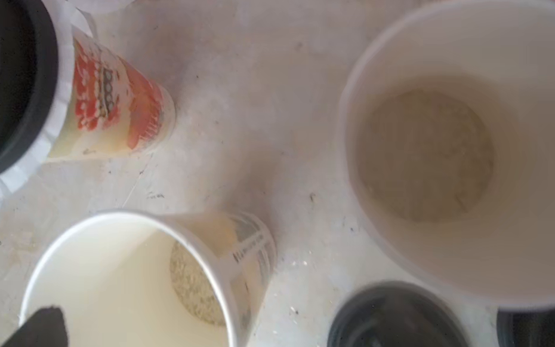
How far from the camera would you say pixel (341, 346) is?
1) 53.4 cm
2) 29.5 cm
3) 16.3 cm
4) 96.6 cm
2
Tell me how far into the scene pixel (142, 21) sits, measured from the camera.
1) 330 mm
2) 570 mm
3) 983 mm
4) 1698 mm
1
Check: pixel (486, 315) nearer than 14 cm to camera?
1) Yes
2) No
2
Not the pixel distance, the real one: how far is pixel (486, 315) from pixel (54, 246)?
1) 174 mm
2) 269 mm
2
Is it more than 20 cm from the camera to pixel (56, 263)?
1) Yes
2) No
2
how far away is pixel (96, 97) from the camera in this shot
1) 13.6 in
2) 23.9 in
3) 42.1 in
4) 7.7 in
4
